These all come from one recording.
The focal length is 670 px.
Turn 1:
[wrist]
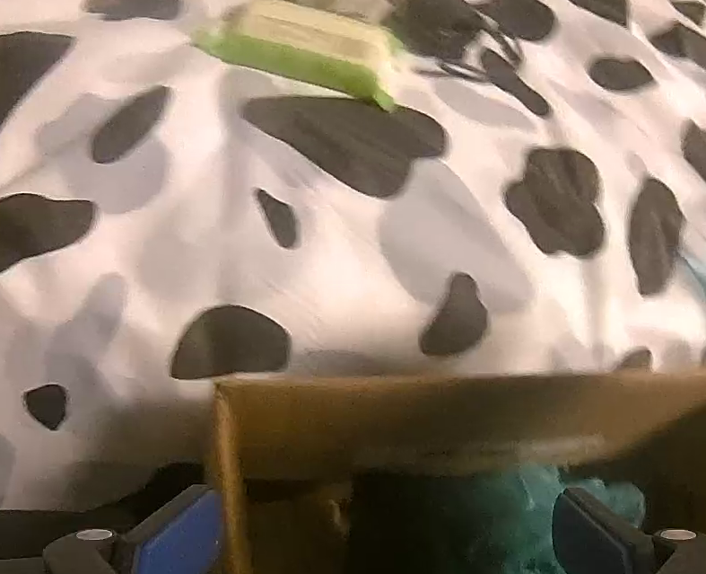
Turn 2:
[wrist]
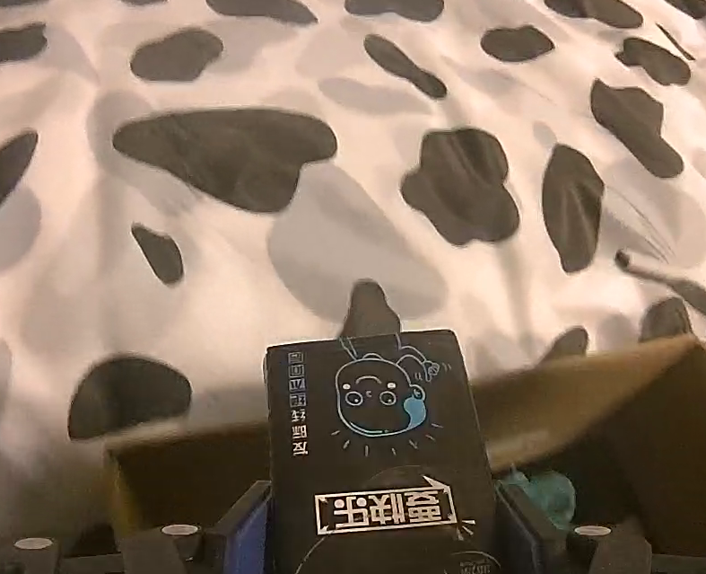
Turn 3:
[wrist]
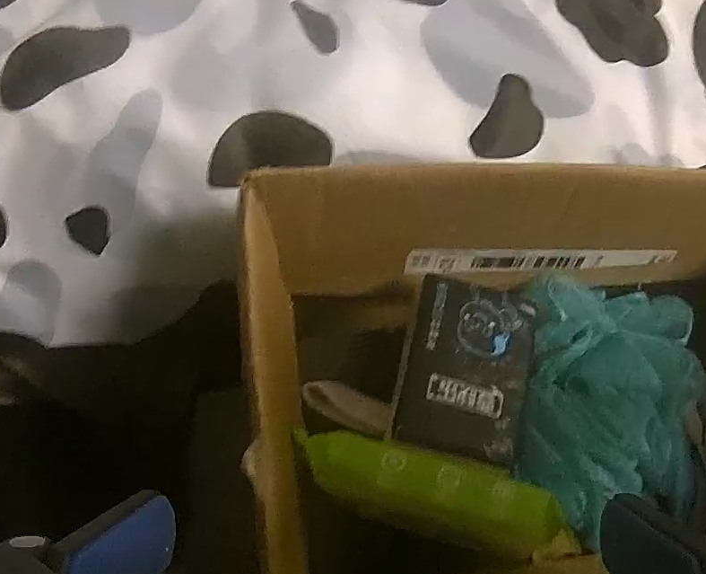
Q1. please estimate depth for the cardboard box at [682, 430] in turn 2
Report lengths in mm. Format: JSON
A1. {"answer_mm": 288}

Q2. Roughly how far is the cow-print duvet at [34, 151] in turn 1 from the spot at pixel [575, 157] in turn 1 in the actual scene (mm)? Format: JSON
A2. {"answer_mm": 285}

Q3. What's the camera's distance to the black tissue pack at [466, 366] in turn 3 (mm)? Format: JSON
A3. {"answer_mm": 249}

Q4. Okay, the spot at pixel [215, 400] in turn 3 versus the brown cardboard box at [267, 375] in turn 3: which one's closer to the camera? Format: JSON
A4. {"answer": "brown cardboard box at [267, 375] in turn 3"}

